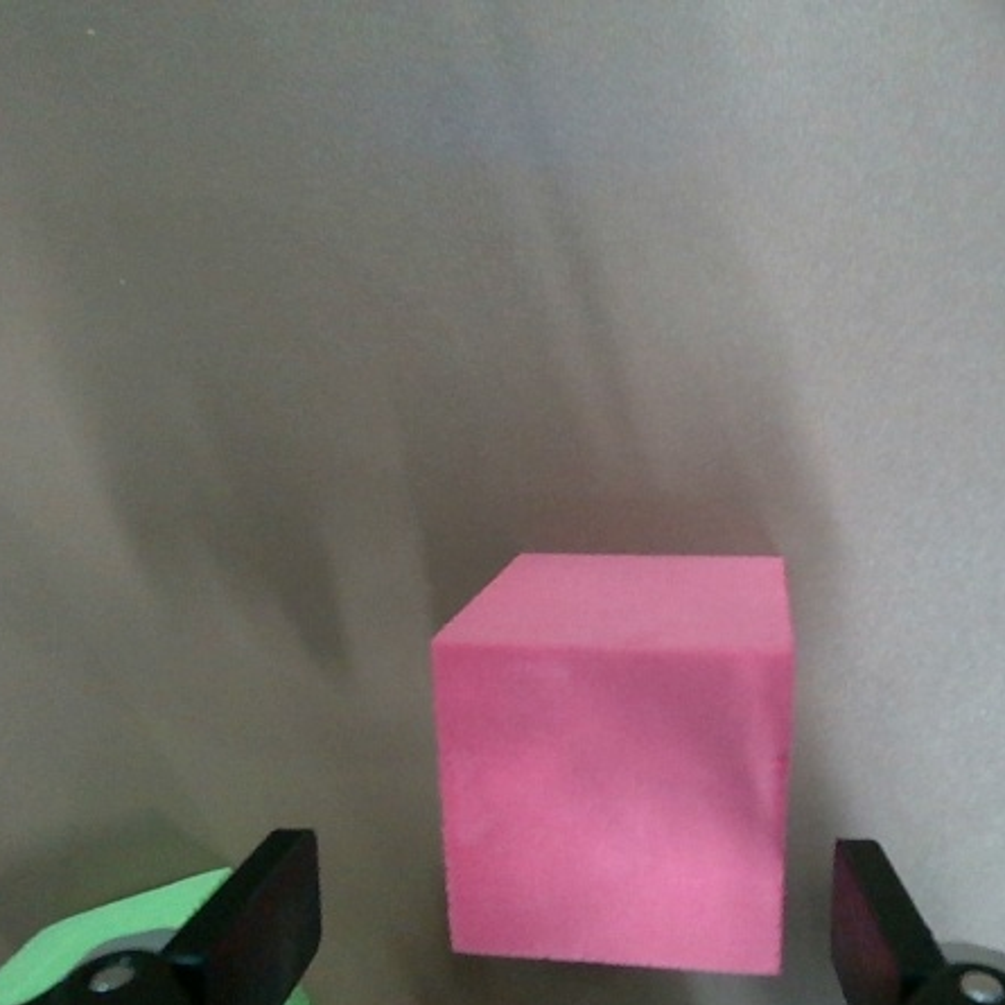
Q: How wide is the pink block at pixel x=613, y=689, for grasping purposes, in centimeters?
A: approx. 5.8 centimeters
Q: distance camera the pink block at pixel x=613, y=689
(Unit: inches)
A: approx. 5.6 inches
